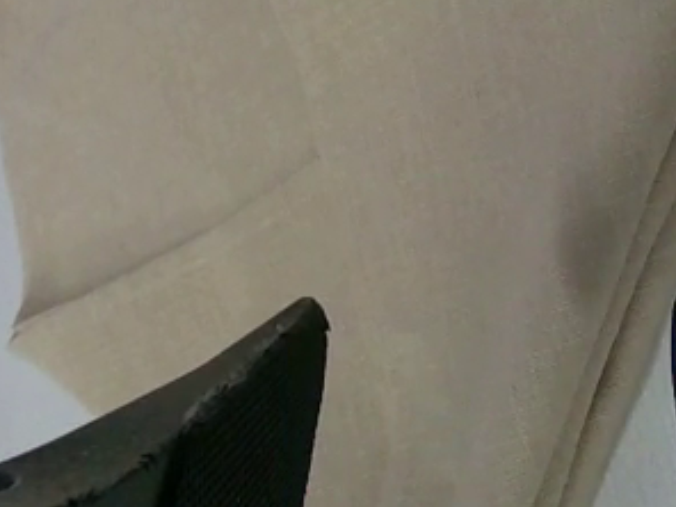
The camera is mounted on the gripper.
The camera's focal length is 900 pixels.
shallower of point (590, 240) and point (7, 494) = point (7, 494)
depth excess of point (51, 350) over point (514, 409) (inches) = 4.9
point (147, 231) minus point (382, 487) depth (inches) = 3.0
point (435, 92) range from camera (inches) = 9.4
Euclidean point (147, 231)–point (382, 487) (inches) = 5.2
